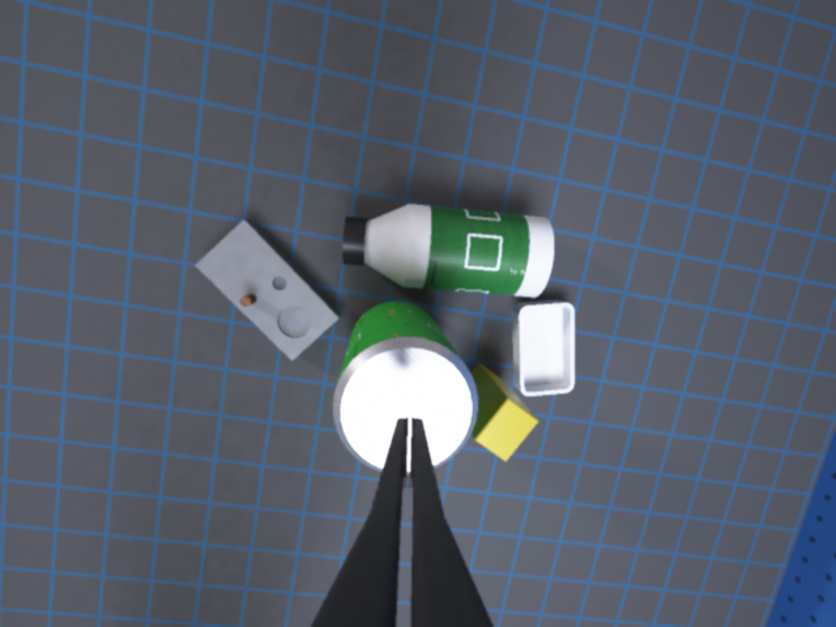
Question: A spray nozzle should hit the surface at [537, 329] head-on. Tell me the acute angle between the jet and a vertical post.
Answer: 0 degrees

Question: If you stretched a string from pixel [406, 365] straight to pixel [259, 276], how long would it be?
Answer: 0.142 metres

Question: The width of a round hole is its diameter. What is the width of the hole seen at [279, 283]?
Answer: 0.009 metres

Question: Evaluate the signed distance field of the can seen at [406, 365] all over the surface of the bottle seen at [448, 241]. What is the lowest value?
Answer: 0.013 metres

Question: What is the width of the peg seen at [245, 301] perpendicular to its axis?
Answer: 0.007 metres

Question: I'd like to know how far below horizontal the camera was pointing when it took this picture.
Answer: 79 degrees

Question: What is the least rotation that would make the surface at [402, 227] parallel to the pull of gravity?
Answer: 53 degrees

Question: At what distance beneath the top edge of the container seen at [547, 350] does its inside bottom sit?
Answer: 0.014 metres

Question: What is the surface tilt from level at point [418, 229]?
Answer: 24 degrees

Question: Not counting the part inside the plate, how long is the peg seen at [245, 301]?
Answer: 0.013 metres

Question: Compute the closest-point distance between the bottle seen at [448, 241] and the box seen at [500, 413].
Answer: 0.054 metres

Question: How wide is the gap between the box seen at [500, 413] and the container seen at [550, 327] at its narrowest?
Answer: 0.008 metres

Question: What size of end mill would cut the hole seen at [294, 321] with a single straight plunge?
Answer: 0.022 metres

